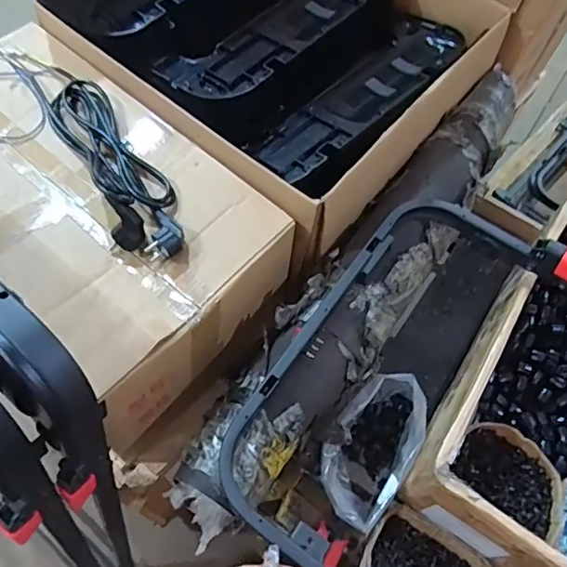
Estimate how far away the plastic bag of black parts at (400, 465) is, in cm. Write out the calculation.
Edge pixels: (415, 376), (333, 511)
Physical size ≈ 22.4 cm
Apparent size = √((415 − 333)² + (511 − 376)²) = 158 px
Focal length ≈ 520 px
Distance from the camera = focal length × physical size / apparent size = 520 × 22.4 / 158 = 73.7 cm
